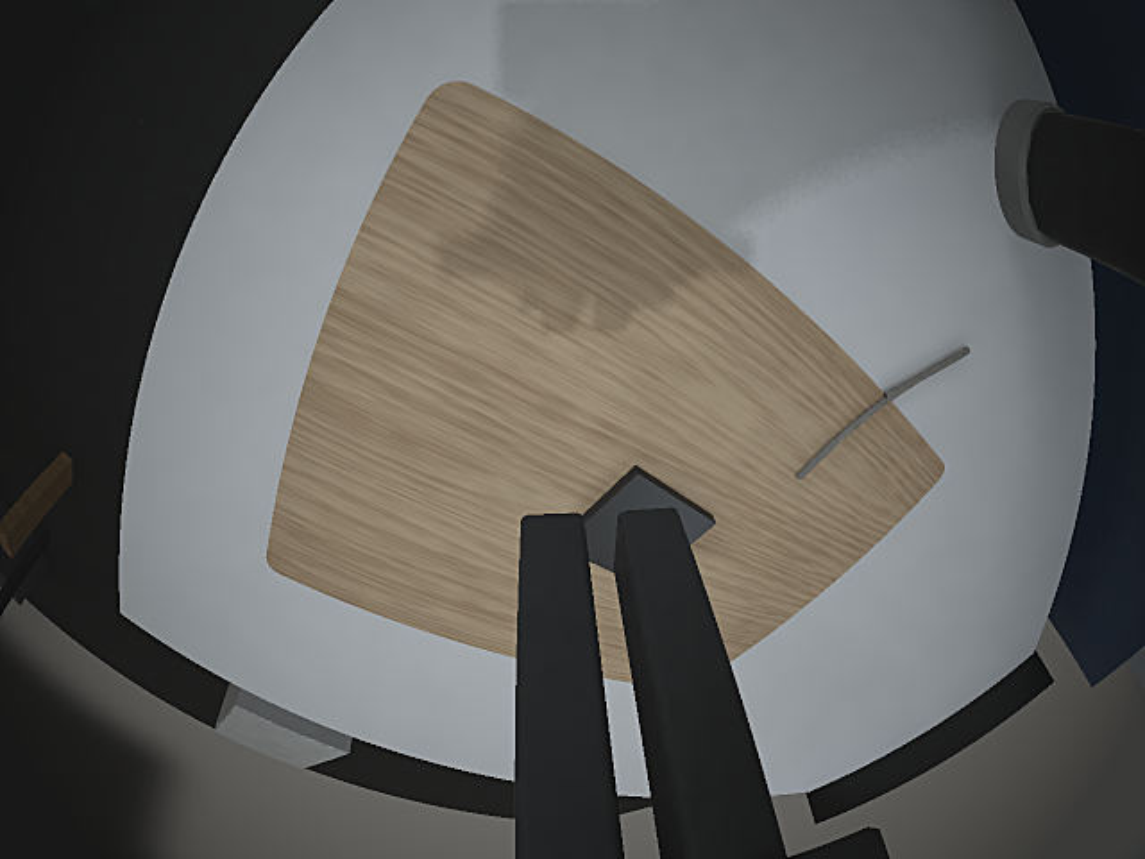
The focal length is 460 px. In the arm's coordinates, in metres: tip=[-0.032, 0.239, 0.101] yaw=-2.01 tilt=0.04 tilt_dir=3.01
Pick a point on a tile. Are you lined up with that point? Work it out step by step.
Tile: pixel (637, 496)
Spot straight below the gripper: (567, 346)
Error right in the picture ≈ 0.035 m
Error up in the picture ≈ -0.082 m
Picture right, in the arm's axes = (cos(yaw), sin(yaw)) = (cos(-2.01), sin(-2.01)) = (-0.425, -0.905)
Picture up, in the arm's axes = (-sin(yaw), cos(yaw)) = (0.905, -0.425)
Move = error right · picture right + error up · picture up = 0.035 · (-0.425, -0.905) + (-0.082) · (0.905, -0.425) = (-0.089, 0.003) m
New position = tip + move = (-0.032, 0.239) + (-0.089, 0.003) = (-0.121, 0.242) m
Distance to move = √((-0.089)² + 0.003²) = 0.089 m
Lined up (within 0.02 m)? 0.089 ≥ 0.02, so no
